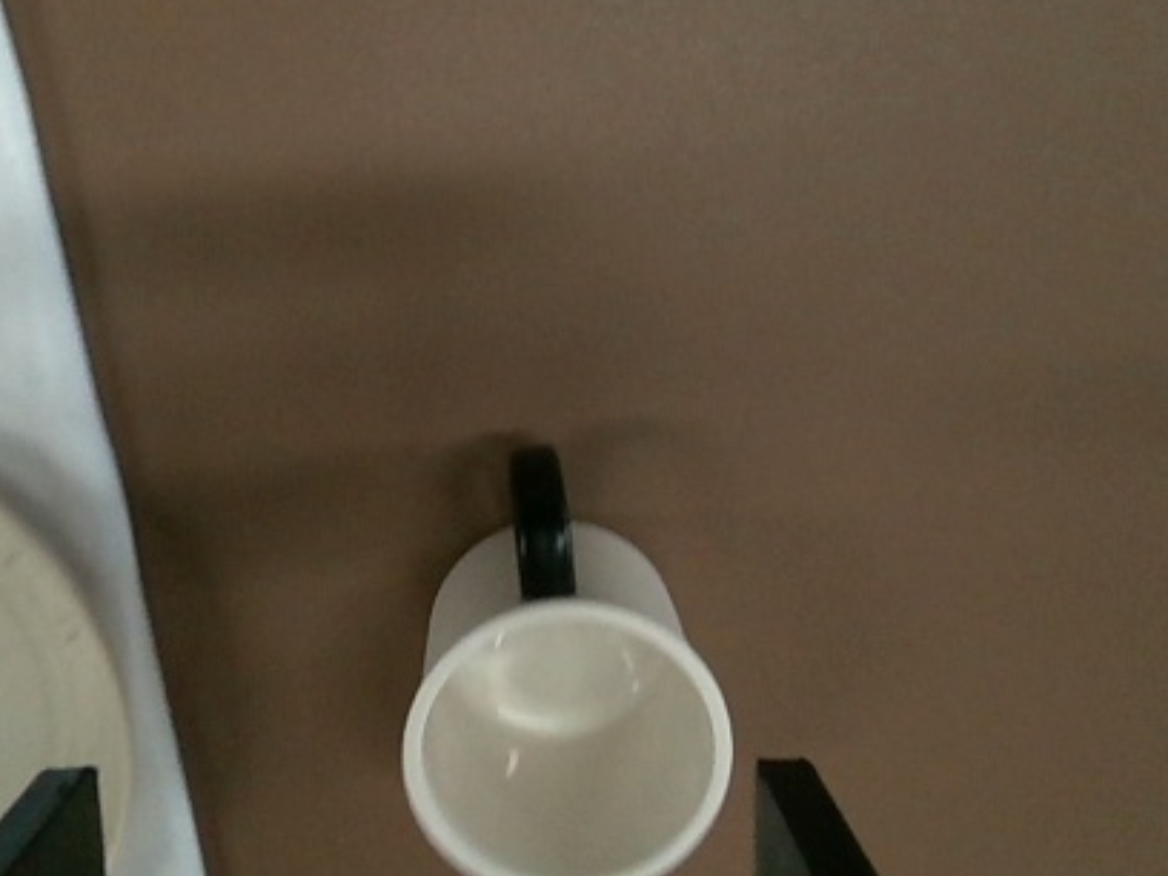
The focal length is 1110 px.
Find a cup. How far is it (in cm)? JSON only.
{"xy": [568, 725], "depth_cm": 39.8}
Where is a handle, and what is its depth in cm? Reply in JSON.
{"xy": [536, 488], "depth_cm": 35.1}
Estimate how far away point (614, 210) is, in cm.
36.6
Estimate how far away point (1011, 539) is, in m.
0.39
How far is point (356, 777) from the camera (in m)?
0.41
